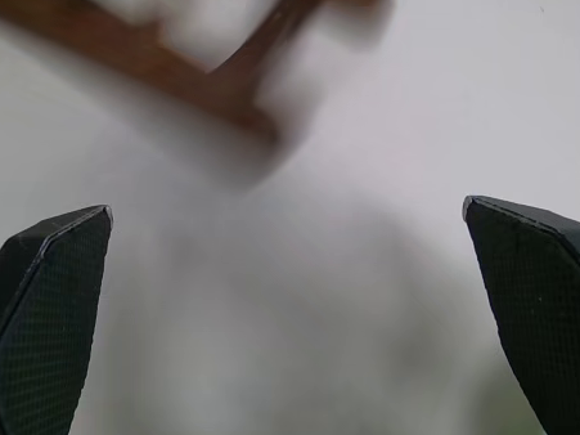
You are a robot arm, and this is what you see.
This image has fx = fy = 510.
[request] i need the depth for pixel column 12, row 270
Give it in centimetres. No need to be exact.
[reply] 7 centimetres.
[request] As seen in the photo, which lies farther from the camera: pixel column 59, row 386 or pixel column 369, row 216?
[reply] My answer is pixel column 369, row 216.
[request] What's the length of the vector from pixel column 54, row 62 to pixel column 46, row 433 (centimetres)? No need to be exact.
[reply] Roughly 15 centimetres in a straight line.
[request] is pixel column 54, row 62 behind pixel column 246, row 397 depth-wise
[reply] Yes.
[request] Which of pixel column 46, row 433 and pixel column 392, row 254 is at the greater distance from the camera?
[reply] Looks like pixel column 392, row 254.
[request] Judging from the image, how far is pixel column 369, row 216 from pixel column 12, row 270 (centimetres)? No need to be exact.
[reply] Just about 12 centimetres.
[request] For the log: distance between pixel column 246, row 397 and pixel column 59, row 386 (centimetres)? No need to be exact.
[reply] Best guess: 7 centimetres.
